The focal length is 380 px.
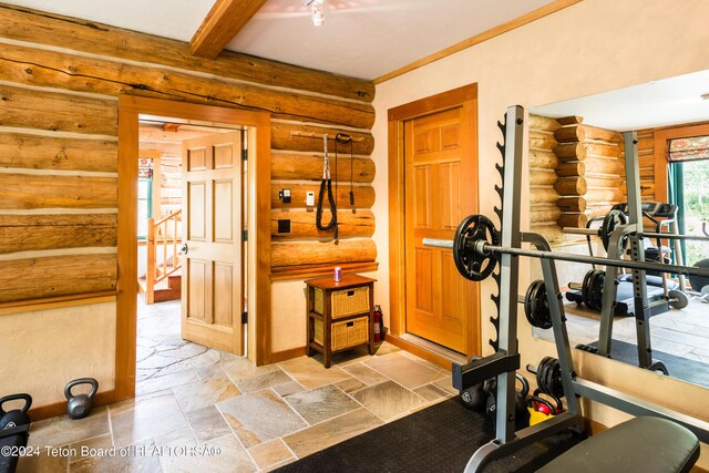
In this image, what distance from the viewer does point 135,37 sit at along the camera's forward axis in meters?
2.89

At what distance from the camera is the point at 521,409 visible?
8.32ft

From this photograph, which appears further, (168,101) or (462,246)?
(168,101)

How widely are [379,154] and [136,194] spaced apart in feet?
7.75

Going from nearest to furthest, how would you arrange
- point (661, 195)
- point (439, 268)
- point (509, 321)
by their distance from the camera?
point (509, 321), point (661, 195), point (439, 268)

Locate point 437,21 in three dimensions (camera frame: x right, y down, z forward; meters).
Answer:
(0.61, -1.60, 2.84)

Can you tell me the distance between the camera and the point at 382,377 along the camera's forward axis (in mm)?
3277

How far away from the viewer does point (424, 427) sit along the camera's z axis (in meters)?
2.51

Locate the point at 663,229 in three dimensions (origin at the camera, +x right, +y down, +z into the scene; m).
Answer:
(1.96, -0.04, 2.43)

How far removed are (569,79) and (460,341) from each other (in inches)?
88.9

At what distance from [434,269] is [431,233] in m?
0.36

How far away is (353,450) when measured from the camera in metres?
2.28

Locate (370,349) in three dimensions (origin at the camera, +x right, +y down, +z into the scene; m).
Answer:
(0.16, 1.12, 3.78)

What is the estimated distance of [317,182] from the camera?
3.85m

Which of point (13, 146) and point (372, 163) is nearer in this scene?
point (13, 146)

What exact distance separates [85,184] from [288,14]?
6.19 ft

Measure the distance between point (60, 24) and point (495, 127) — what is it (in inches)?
127

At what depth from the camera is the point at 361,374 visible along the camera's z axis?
10.9 feet

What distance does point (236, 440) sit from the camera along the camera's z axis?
7.83 feet

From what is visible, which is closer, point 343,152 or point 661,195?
point 661,195

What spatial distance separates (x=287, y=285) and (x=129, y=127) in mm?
1842

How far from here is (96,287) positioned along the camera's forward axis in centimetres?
280

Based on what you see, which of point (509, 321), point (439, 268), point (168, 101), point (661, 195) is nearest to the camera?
point (509, 321)
